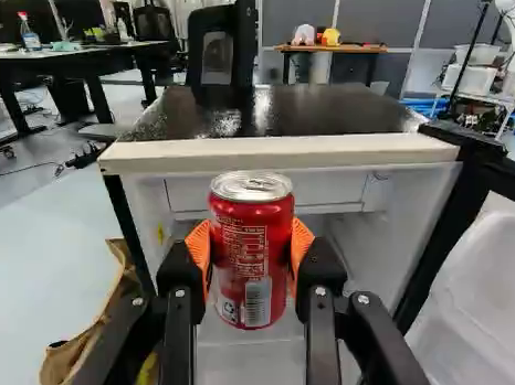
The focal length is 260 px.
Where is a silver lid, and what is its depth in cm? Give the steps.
Position in the image: (239, 185)
Edges: (210, 186), (291, 186)
Span in pixels = 291 − 210 = 81 px
Real span ≈ 5.5 cm
Depth = focal length × real span ÷ span in pixels = 260 × 5.5 ÷ 81 = 17.7 cm
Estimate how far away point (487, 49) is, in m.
2.209
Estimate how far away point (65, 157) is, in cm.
218.8
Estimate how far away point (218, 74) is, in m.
0.778
